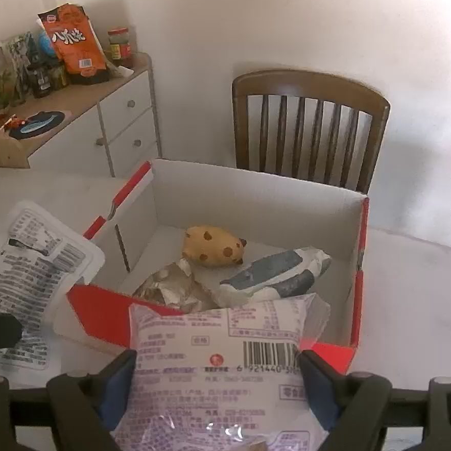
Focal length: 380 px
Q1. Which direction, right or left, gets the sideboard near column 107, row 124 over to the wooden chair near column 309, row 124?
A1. Right.

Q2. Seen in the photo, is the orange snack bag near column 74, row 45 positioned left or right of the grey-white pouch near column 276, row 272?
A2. Left.

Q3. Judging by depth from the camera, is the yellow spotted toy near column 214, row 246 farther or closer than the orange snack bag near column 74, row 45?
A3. Closer.

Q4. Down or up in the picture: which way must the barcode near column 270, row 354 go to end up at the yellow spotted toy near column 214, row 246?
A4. Up.

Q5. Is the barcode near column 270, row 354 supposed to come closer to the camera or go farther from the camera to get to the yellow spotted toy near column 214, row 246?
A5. Farther.

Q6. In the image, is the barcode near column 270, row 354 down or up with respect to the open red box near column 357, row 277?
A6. Down.

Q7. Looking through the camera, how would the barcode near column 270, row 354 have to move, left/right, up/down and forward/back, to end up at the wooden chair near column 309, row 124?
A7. Right 252mm, up 467mm, forward 955mm.

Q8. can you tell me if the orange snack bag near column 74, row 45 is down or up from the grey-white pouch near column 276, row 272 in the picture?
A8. Up.

